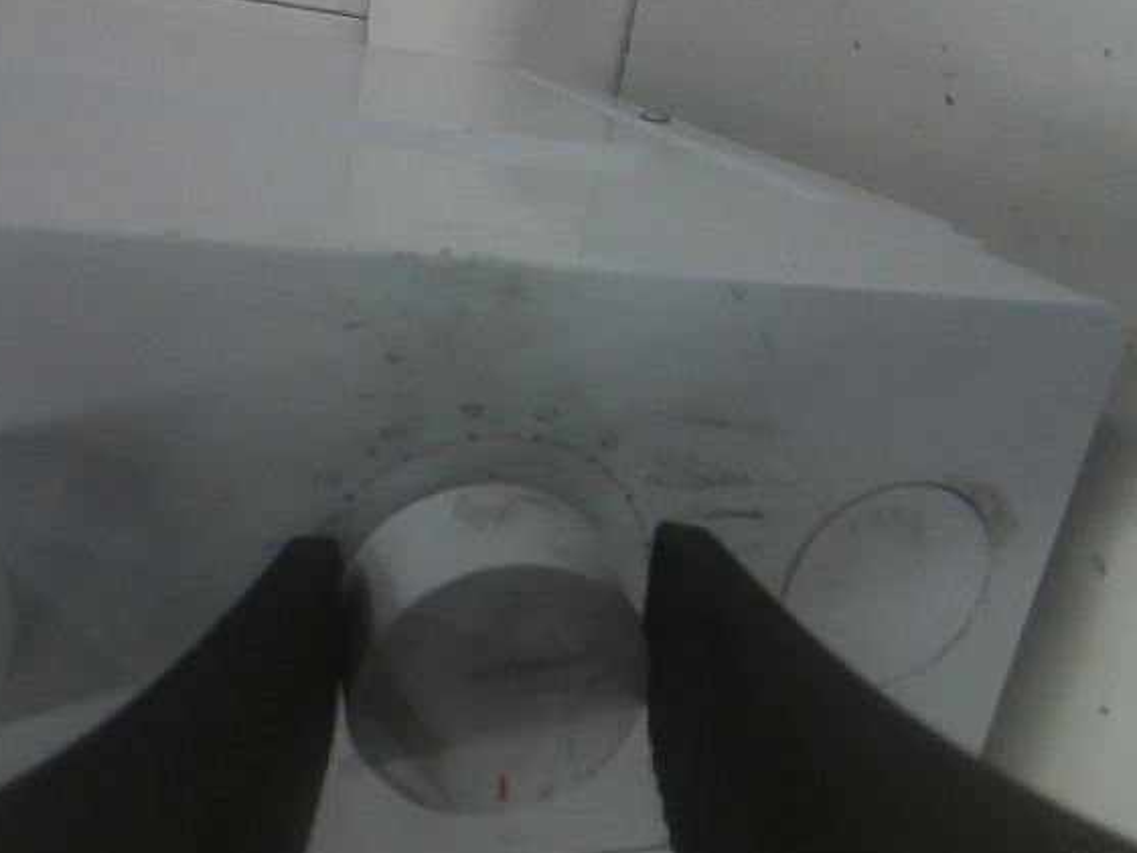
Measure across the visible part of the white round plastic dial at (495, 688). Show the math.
Real size ≈ 3.8 cm
Opposite edges: (495, 483), (495, 811)
Apparent size = 811 − 483 = 328 px
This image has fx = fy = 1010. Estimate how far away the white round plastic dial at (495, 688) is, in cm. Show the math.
Depth = focal length × real size / apparent size = 1010 × 3.8 / 328 = 11.7 cm
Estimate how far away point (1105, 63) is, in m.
0.176
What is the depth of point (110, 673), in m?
0.124
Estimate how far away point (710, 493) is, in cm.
13.7
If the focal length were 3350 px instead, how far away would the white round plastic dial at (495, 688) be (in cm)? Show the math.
Depth = focal length × real size / apparent size = 3350 × 3.8 / 328 = 38.8 cm
